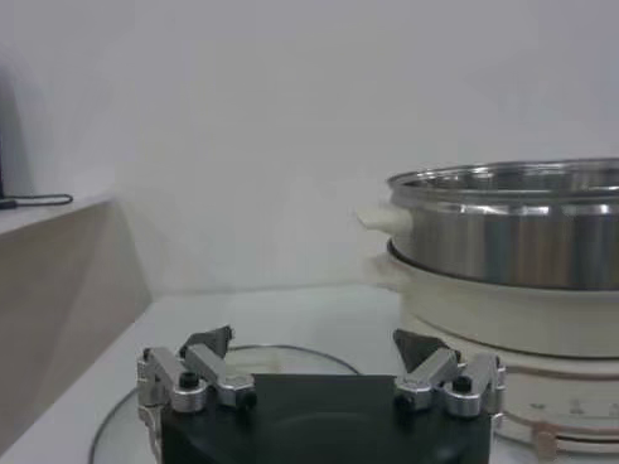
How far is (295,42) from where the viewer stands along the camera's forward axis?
0.692 metres

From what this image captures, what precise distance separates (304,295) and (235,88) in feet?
1.235

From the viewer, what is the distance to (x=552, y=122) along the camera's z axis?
0.693 m

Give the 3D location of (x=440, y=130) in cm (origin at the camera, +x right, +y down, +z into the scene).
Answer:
(22.3, -17.3, 71.4)

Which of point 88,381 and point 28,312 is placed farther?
point 28,312

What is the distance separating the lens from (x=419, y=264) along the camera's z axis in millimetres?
398

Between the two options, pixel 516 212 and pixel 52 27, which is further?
pixel 52 27

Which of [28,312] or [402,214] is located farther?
[28,312]

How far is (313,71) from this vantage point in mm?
701

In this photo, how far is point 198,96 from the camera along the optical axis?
71.4 centimetres

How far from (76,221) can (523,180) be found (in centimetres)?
75.2

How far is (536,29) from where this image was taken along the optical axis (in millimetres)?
670

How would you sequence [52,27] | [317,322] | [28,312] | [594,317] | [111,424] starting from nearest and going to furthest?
[594,317] → [111,424] → [317,322] → [52,27] → [28,312]

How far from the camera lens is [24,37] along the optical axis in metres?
0.700

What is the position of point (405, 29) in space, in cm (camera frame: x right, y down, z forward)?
(15.6, -33.1, 68.1)

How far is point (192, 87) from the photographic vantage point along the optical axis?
2.334ft

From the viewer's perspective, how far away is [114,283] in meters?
0.793

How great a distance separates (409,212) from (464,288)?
87 mm

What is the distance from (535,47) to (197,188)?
0.614m

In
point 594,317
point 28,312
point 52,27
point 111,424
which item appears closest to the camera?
point 594,317

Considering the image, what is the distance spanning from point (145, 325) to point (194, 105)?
38.3 cm

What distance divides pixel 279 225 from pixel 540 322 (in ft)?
1.642

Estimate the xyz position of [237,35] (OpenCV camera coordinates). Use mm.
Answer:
(-121, -328, 692)
